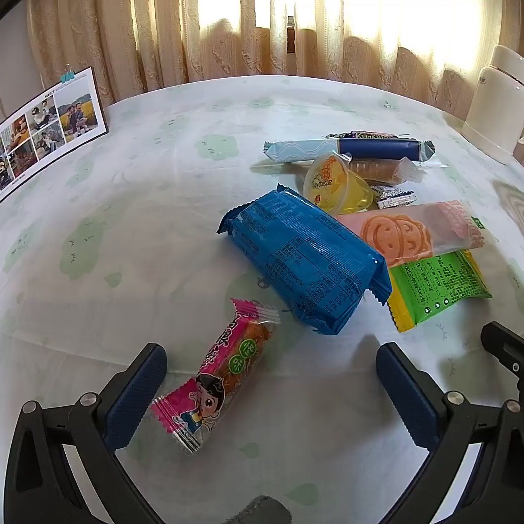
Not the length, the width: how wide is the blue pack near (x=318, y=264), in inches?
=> Approx. 1.8 inches.
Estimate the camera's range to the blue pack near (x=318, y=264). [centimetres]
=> Approx. 11.1 centimetres.
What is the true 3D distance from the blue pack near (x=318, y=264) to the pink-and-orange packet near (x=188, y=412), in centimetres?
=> Approx. 8.4 centimetres.
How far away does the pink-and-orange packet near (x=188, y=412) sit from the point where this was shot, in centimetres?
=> Approx. 8.2 centimetres.
